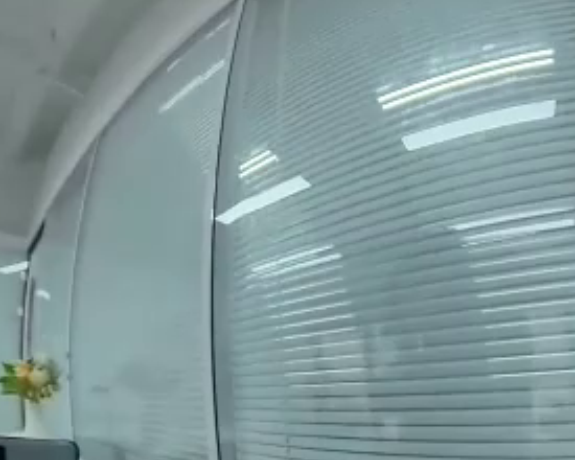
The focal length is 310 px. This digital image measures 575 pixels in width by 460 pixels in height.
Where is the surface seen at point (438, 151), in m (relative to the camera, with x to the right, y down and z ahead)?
(0.219, -0.130, 0.461)

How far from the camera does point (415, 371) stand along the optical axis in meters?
0.37

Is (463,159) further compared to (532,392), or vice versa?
(463,159)

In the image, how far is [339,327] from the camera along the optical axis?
0.47 meters

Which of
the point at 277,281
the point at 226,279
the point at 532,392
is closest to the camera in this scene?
the point at 532,392

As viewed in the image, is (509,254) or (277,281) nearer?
(509,254)

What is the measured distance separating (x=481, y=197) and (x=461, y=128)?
124 millimetres

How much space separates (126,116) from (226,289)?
1186 millimetres

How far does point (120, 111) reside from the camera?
1556 mm

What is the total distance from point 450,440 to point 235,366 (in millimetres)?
424

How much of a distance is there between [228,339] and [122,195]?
0.81 m

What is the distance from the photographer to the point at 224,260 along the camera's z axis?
687 millimetres

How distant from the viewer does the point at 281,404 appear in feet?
1.61

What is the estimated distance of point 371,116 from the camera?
56.8 cm

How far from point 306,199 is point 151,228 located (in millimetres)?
546

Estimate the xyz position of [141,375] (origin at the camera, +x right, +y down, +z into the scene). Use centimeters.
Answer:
(-41.7, 36.3, 79.7)

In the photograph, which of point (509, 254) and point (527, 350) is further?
point (509, 254)

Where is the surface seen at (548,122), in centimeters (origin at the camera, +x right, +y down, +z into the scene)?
(34.8, -18.3, 36.8)

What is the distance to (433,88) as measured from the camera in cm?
50.8

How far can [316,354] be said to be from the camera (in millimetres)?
475

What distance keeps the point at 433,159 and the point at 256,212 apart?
0.36 meters

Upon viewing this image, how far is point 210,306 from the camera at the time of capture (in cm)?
65.8

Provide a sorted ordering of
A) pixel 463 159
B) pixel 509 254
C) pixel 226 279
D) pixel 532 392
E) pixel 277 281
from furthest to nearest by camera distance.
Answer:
pixel 226 279, pixel 277 281, pixel 463 159, pixel 509 254, pixel 532 392
